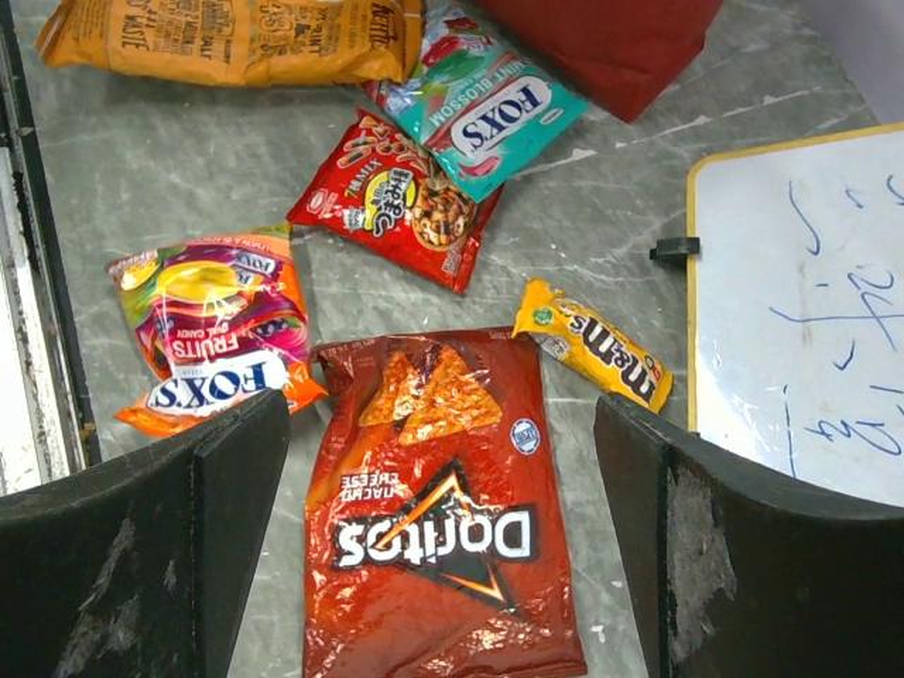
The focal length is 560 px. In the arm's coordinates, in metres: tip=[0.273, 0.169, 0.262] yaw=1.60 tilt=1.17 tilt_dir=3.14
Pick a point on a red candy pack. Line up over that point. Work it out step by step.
Red candy pack: at (377, 191)
Where the gripper would land: (433, 458)
Offset right in the image ≈ -0.045 m
Offset up in the image ≈ 0.193 m
Image right, in the arm's axes = (cos(yaw), sin(yaw)) = (cos(1.60), sin(1.60)) = (-0.029, 1.000)
Image up, in the arm's axes = (-sin(yaw), cos(yaw)) = (-1.000, -0.029)
Move = offset right × image right + offset up × image up = -0.045 × (-0.029, 1.000) + 0.193 × (-1.000, -0.029) = (-0.192, -0.051) m
Goal = tip + move = (0.273, 0.169) + (-0.192, -0.051) = (0.081, 0.118) m
Distance to move = √((-0.192)² + (-0.051)²) = 0.199 m
Lined up before the move (within 0.02 m)? 0.199 ≥ 0.02, so no
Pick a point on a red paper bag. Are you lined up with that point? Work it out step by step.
Red paper bag: at (623, 50)
Where the gripper would land: (433, 458)
Offset right in the image ≈ 0.138 m
Offset up in the image ≈ 0.300 m
Image right, in the arm's axes = (cos(yaw), sin(yaw)) = (cos(1.60), sin(1.60)) = (-0.029, 1.000)
Image up, in the arm's axes = (-sin(yaw), cos(yaw)) = (-1.000, -0.029)
Move = offset right × image right + offset up × image up = 0.138 × (-0.029, 1.000) + 0.300 × (-1.000, -0.029) = (-0.304, 0.129) m
Goal = tip + move = (0.273, 0.169) + (-0.304, 0.129) = (-0.031, 0.298) m
Distance to move = √((-0.304)² + 0.129²) = 0.330 m
Lined up (within 0.02 m)? 0.330 ≥ 0.02, so no
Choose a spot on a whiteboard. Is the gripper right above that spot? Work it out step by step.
Whiteboard: at (795, 278)
Where the gripper would land: (433, 458)
Offset right in the image ≈ 0.249 m
Offset up in the image ≈ 0.121 m
Image right, in the arm's axes = (cos(yaw), sin(yaw)) = (cos(1.60), sin(1.60)) = (-0.029, 1.000)
Image up, in the arm's axes = (-sin(yaw), cos(yaw)) = (-1.000, -0.029)
Move = offset right × image right + offset up × image up = 0.249 × (-0.029, 1.000) + 0.121 × (-1.000, -0.029) = (-0.128, 0.245) m
Goal = tip + move = (0.273, 0.169) + (-0.128, 0.245) = (0.145, 0.414) m
Distance to move = √((-0.128)² + 0.245²) = 0.276 m
Lined up (within 0.02 m)? 0.276 ≥ 0.02, so no
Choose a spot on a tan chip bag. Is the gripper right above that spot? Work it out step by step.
Tan chip bag: at (228, 43)
Where the gripper would land: (433, 458)
Offset right in the image ≈ -0.168 m
Offset up in the image ≈ 0.317 m
Image right, in the arm's axes = (cos(yaw), sin(yaw)) = (cos(1.60), sin(1.60)) = (-0.029, 1.000)
Image up, in the arm's axes = (-sin(yaw), cos(yaw)) = (-1.000, -0.029)
Move = offset right × image right + offset up × image up = -0.168 × (-0.029, 1.000) + 0.317 × (-1.000, -0.029) = (-0.312, -0.177) m
Goal = tip + move = (0.273, 0.169) + (-0.312, -0.177) = (-0.039, -0.008) m
Distance to move = √((-0.312)² + (-0.177)²) = 0.359 m
Lined up (within 0.02 m)? 0.359 ≥ 0.02, so no
